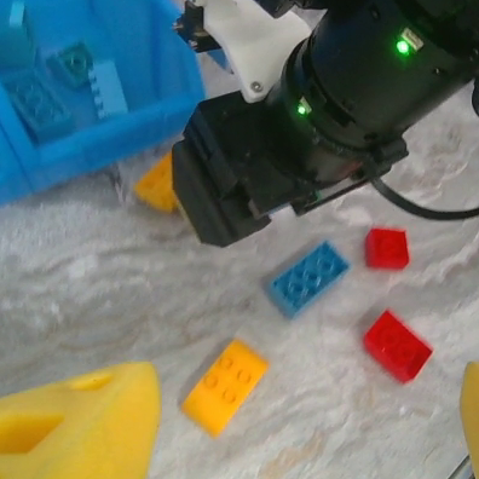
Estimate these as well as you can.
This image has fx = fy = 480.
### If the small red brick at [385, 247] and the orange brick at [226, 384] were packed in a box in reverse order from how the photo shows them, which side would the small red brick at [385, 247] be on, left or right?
Left.

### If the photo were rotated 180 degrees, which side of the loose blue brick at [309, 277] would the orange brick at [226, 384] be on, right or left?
Right.

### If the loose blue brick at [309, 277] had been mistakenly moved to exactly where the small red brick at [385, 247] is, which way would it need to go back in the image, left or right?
Left.

